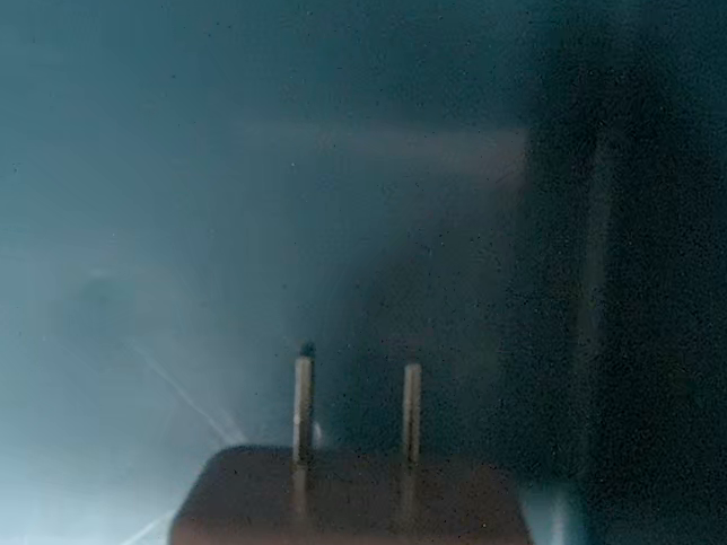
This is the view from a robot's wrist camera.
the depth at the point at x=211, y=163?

13.1 centimeters

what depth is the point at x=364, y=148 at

13.2 centimeters

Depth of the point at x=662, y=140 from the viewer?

11.7 centimeters

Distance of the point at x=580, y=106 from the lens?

13.3 centimeters

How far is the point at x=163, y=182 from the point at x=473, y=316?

5.9 centimeters

